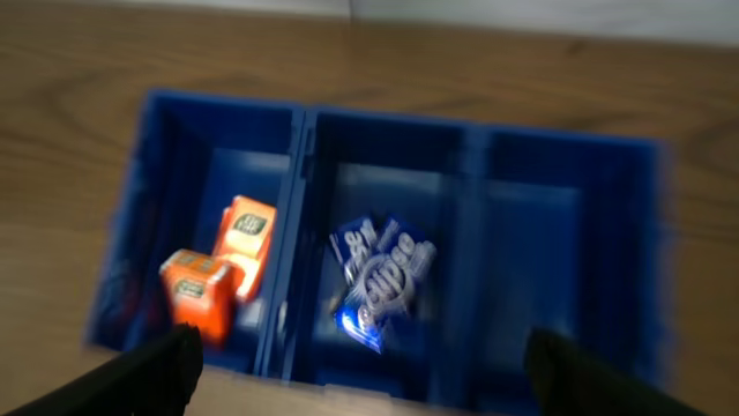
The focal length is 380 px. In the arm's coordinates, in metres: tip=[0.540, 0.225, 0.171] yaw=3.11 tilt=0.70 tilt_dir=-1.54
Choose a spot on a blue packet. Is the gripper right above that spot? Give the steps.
Blue packet: pixel (394, 272)
Spot straight below the gripper: (381, 306)
Offset right in the image ≈ 0.007 m
Offset up in the image ≈ 0.021 m
Image right, in the arm's axes = (cos(yaw), sin(yaw)) = (cos(3.11), sin(3.11)) = (-1.000, 0.032)
Image up, in the arm's axes = (-sin(yaw), cos(yaw)) = (-0.032, -1.000)
Move = offset right × image right + offset up × image up = 0.007 × (-1.000, 0.032) + 0.021 × (-0.032, -1.000) = (-0.008, -0.021) m
New position = tip + move = (0.540, 0.225) + (-0.008, -0.021) = (0.532, 0.204) m
Length of the move = √((-0.008)² + (-0.021)²) = 0.022 m
Lined up (within 0.02 m)? 0.022 ≥ 0.02, so no
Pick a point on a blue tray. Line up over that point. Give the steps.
Blue tray: pixel (529, 200)
Spot straight below the gripper: (381, 306)
Offset right in the image ≈ 0.108 m
Offset up in the image ≈ 0.077 m
Image right, in the arm's axes = (cos(yaw), sin(yaw)) = (cos(3.11), sin(3.11)) = (-1.000, 0.032)
Image up, in the arm's axes = (-sin(yaw), cos(yaw)) = (-0.032, -1.000)
Move = offset right × image right + offset up × image up = 0.108 × (-1.000, 0.032) + 0.077 × (-0.032, -1.000) = (-0.110, -0.074) m
New position = tip + move = (0.540, 0.225) + (-0.110, -0.074) = (0.430, 0.151) m
Length of the move = √((-0.110)² + (-0.074)²) = 0.133 m
Already lined up (within 0.02 m)? 0.133 ≥ 0.02, so no
